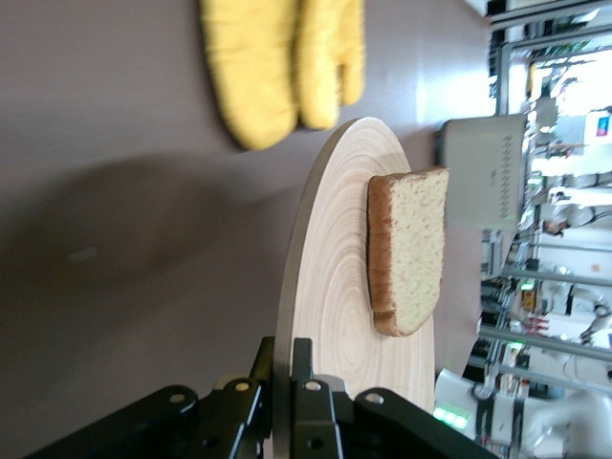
1. So how long's the bread seen at (404, 201)? [cm]
11.4 centimetres
